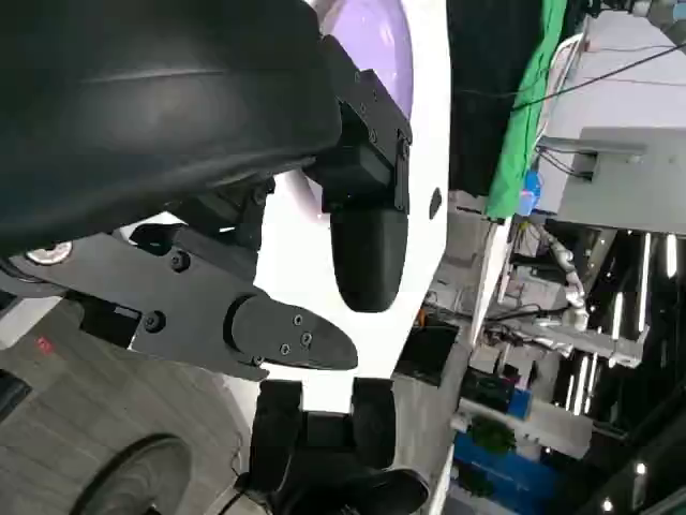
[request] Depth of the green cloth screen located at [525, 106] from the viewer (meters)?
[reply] 0.882 meters
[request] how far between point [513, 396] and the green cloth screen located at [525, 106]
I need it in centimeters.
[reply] 438.6 centimeters
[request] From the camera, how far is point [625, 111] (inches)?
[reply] 78.5 inches
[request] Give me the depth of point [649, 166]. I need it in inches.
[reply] 55.0 inches
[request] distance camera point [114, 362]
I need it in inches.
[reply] 40.0 inches
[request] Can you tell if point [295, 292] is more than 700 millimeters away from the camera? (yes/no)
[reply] no
